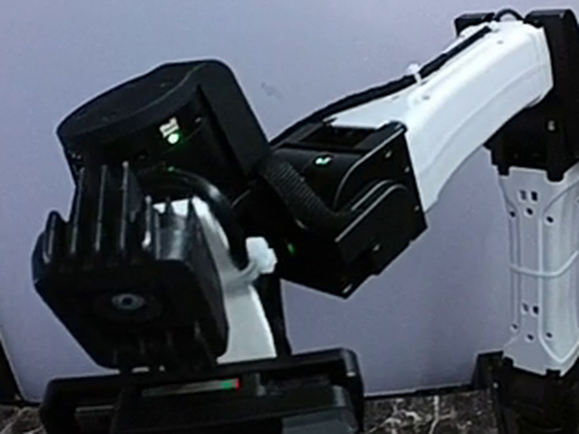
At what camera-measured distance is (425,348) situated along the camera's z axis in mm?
831

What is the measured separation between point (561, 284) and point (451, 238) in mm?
281

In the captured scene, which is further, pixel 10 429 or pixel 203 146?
pixel 10 429

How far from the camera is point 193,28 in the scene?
712mm

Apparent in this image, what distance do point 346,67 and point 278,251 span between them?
1.559ft

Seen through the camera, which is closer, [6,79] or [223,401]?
[223,401]

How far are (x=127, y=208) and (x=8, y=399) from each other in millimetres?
947

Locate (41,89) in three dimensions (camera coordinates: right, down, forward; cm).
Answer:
(-32.3, -16.2, 76.5)

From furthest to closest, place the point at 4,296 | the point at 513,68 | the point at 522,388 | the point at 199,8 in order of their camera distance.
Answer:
1. the point at 4,296
2. the point at 199,8
3. the point at 522,388
4. the point at 513,68

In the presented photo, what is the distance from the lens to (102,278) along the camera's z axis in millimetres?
122

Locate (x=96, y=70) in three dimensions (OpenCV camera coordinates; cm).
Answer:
(-24.1, -18.0, 74.6)

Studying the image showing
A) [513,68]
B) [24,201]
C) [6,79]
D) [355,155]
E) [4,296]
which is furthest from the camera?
[4,296]

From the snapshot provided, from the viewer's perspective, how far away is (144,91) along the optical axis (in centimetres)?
23.8

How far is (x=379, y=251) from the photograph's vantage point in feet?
0.914

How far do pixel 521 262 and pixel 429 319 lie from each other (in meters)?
0.326

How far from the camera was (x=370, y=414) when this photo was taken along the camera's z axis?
747 mm

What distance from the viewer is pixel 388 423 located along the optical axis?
0.725m

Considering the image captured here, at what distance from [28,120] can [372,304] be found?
1.690ft

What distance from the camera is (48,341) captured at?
2.984 ft

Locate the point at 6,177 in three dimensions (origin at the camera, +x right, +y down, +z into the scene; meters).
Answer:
(-0.395, -0.050, 0.819)

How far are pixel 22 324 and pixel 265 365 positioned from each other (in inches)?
32.72

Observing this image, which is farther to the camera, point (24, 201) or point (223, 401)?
point (24, 201)

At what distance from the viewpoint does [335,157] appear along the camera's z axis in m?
0.289
